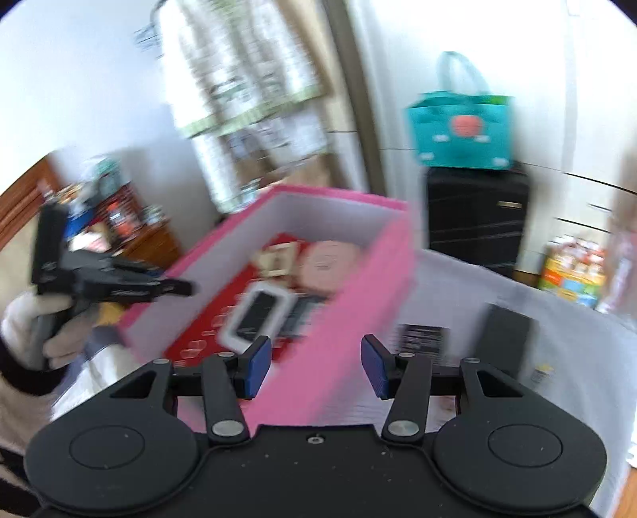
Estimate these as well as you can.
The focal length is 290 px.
i need the depth for the white bed cover at (557, 331)
0.243 m.

i need the depth for the dark card at (424, 339)
0.290 m.

i need the depth for the surface at (161, 114)
1.193 m.

i need the depth for the surface at (499, 143)
0.636 m.

i need the depth for the surface at (124, 118)
1.061 m.

i need the depth for the surface at (119, 81)
0.945 m.

how far the dark card at (424, 339) from the surface at (116, 74)
1.599 m.

Tell me how far into the scene the surface at (87, 322) sits, measured from the camera.
0.225 m.

